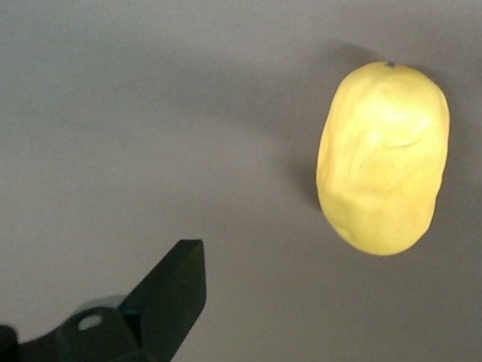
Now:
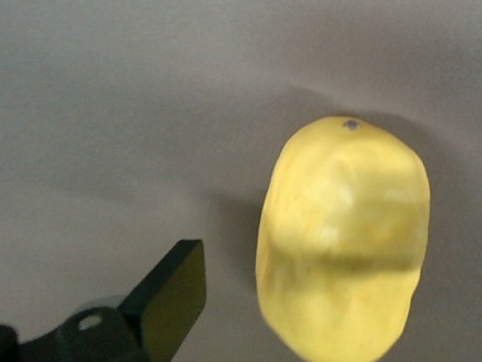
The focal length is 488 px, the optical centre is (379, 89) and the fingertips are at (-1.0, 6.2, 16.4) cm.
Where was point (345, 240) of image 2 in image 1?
[386, 145]
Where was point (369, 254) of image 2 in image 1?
[404, 158]
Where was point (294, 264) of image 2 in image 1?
[348, 164]
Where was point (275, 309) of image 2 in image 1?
[331, 201]
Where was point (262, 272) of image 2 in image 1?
[324, 170]
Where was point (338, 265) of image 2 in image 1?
[380, 167]
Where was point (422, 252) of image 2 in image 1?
[443, 159]
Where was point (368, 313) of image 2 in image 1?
[402, 207]
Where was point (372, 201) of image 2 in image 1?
[406, 117]
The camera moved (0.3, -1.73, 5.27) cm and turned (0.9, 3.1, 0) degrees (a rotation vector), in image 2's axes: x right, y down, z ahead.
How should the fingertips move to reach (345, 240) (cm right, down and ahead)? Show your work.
Match in image 1: (386, 145)
Lens distortion: small
Without the rotation = (386, 145) rotated by (-0.9, -3.1, 0) degrees = (360, 153)
Parallax in y = 153 - 240 = -87 px
Pixels from centre = 153 - 89 = 64 px
Depth = (focal length * move down - pixels from centre * move ahead) / parallax = (488 * (-1.73) - 64 * 5.27) / (-87) = (-844.24 - 337.28) / (-87) = -1181.52 / (-87) = 13.6 cm
Right of the camera = (x - centre x) * depth / focal length = (345 - 379) * 13.6 / 488 = -0.9 cm
Down from the camera = (y - centre y) * depth / focal length = (240 - 89) * 13.6 / 488 = 4.2 cm
Offset = (right, down, depth) - fingertips = (-0.9, 4.2, 13.6) - (-1.0, 6.2, 16.4) = (0.1, -2.0, -2.8) cm
Is that point where the fingertips would close? no
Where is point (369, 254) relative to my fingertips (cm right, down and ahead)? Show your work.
Match in image 1: (404, 158)
Lens distortion: small
Without the rotation = (404, 158) rotated by (-0.9, -3.1, 0) degrees = (378, 166)
Parallax in y = 166 - 254 = -88 px
Pixels from centre = 166 - 89 = 77 px
Depth = (focal length * move down - pixels from centre * move ahead) / parallax = (488 * (-1.73) - 77 * 5.27) / (-88) = (-844.24 - 405.79) / (-88) = -1250.03 / (-88) = 14.2 cm
Right of the camera = (x - centre x) * depth / focal length = (369 - 379) * 14.2 / 488 = -0.3 cm
Down from the camera = (y - centre y) * depth / focal length = (254 - 89) * 14.2 / 488 = 4.8 cm
Offset = (right, down, depth) - fingertips = (-0.3, 4.8, 14.2) - (-1.0, 6.2, 16.4) = (0.7, -1.4, -2.2) cm
Is that point where the fingertips would close? maybe
